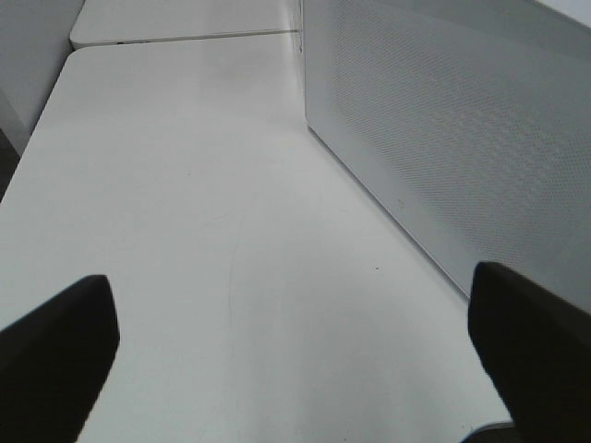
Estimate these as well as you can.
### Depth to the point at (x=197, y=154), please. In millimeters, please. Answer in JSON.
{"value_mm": 537}

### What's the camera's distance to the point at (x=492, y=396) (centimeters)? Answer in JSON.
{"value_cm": 35.1}

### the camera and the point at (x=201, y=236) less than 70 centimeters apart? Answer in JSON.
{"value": true}

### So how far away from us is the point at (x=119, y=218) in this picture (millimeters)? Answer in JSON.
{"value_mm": 478}

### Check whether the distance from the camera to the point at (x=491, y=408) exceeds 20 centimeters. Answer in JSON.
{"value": true}

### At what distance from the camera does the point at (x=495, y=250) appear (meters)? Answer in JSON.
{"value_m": 0.337}

